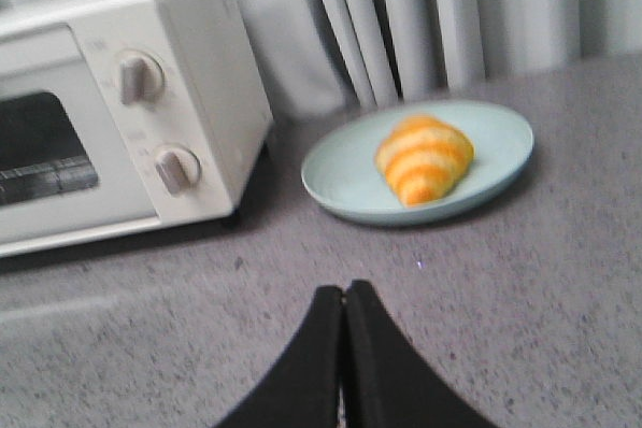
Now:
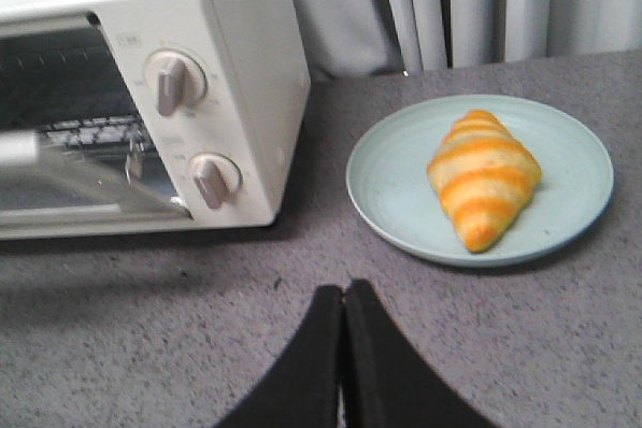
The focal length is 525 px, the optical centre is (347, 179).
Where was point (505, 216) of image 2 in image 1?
[442, 181]
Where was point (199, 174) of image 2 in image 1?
[159, 161]
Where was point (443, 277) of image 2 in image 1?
[390, 237]
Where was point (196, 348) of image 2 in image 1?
[159, 321]
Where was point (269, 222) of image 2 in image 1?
[228, 212]
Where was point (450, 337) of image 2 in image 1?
[395, 278]
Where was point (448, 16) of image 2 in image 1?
[393, 55]
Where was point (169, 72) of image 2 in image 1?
[129, 64]
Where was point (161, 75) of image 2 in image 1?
[123, 68]
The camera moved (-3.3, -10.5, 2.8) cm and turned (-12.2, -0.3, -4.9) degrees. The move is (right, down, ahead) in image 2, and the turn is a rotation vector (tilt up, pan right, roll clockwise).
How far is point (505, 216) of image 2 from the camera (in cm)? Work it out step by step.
Match in image 1: (442, 181)
Lens distortion: small
With the camera's turn undone = (442, 181) rotated by (12.2, 0.3, 4.9) degrees = (451, 76)
Disparity in y = 76 - 216 = -140 px
Pixels from centre = 76 - 179 = -103 px
Depth = (focal length × move down - pixels from centre × move ahead) / disparity = (525 × (-10.5) - (-103) × 2.8) / (-140) = (-5512.5 - (-288.4)) / (-140) = -5224.1 / (-140) = 37.3 cm
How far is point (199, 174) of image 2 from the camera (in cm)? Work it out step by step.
Match in image 1: (159, 161)
Lens distortion: small
With the camera's turn undone = (159, 161) rotated by (12.2, 0.3, 4.9) degrees = (163, 30)
Disparity in y = 30 - 174 = -144 px
Pixels from centre = 30 - 179 = -149 px
Depth = (focal length × move down - pixels from centre × move ahead) / disparity = (525 × (-10.5) - (-149) × 2.8) / (-144) = (-5512.5 - (-417.2)) / (-144) = -5095.3 / (-144) = 35.4 cm
